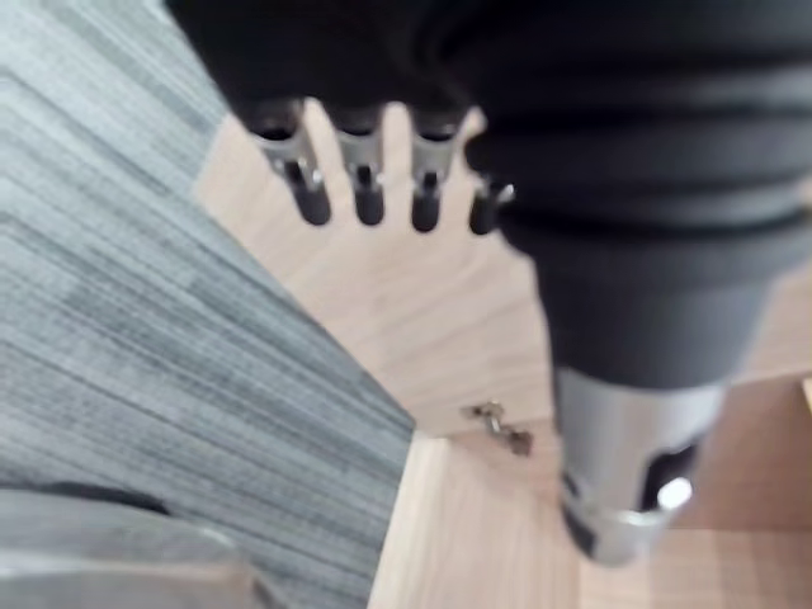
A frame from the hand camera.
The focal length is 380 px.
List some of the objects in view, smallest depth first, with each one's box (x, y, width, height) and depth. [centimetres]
light wooden cabinet: [195, 107, 617, 502]; 38.5 cm
metal hinge: [462, 400, 71, 57]; 47.7 cm

